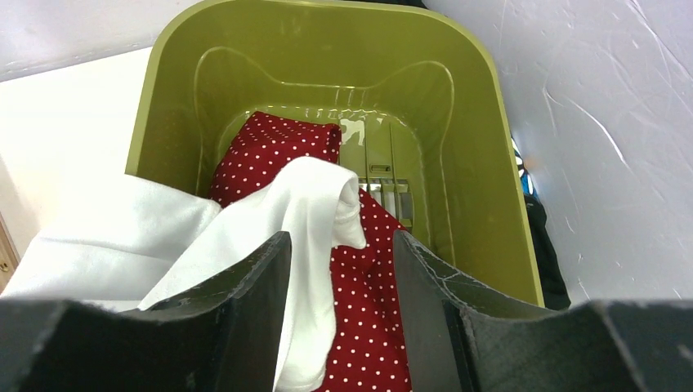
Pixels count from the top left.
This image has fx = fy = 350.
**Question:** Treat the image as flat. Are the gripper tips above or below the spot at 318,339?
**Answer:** The gripper tips appear above the spot at 318,339 in the image.

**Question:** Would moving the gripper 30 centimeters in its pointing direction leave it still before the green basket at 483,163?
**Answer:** No.

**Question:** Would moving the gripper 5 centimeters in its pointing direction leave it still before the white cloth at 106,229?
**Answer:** No.

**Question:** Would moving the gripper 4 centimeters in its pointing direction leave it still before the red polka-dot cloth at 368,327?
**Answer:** No.

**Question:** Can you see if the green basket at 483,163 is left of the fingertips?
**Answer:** No.

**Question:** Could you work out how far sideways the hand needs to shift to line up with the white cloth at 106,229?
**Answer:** That's 5.4 inches left.

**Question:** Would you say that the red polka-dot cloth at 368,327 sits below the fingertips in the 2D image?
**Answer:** Yes.

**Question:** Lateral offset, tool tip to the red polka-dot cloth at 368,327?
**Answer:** I'd say 0.8 inches right.

